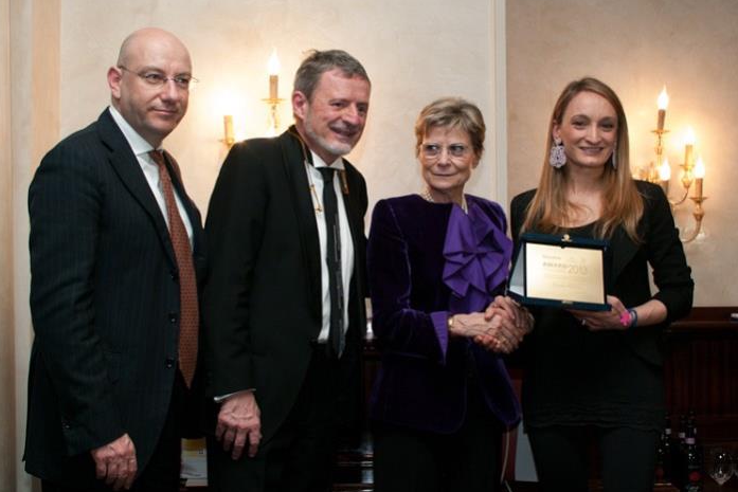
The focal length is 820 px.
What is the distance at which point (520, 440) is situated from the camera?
148 inches

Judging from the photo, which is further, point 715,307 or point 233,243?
point 715,307

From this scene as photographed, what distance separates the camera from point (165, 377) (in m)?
2.14

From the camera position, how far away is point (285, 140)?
2436mm

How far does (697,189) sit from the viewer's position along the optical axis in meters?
5.19

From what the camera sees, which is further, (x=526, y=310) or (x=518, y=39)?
(x=518, y=39)

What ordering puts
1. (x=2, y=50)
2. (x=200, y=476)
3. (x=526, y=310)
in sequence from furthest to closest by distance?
(x=200, y=476) > (x=2, y=50) > (x=526, y=310)

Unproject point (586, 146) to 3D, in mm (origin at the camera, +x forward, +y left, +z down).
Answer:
(2459, -650, -298)

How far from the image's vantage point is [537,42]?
5.41 meters

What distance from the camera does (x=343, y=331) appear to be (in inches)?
93.6

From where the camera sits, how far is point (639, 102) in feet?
17.7

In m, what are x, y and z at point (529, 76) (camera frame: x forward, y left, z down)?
(5.40, -1.06, -1.11)

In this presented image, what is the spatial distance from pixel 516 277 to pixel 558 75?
342cm

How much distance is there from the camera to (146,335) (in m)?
2.12

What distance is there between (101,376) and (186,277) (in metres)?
0.36

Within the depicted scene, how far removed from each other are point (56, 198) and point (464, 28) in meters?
2.26

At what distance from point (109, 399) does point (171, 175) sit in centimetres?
68

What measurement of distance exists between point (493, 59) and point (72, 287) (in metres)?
2.35

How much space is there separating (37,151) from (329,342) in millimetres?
1713

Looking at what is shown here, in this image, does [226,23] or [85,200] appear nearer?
[85,200]

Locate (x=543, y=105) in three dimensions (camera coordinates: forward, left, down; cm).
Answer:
(539, -115, -92)

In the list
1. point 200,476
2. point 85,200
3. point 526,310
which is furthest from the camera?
point 200,476

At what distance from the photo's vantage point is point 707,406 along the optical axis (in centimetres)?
486
